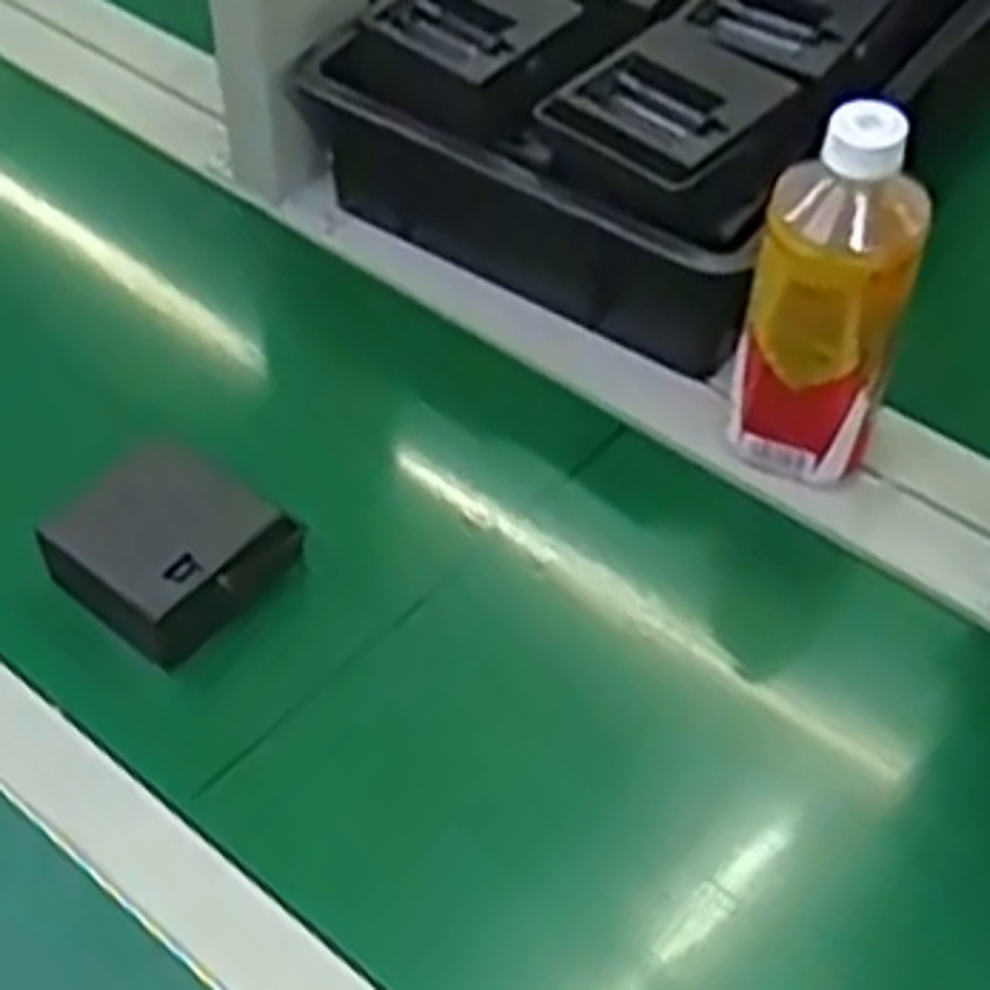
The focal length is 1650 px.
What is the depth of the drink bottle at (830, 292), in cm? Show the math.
Edge pixels: (885, 101), (775, 473)
True size ≈ 17.0 cm
Size in the image = √((885 − 775)² + (473 − 101)²) = 388 px
Distance = focal length × true size / size in the image = 1650 × 17.0 / 388 = 72.3 cm
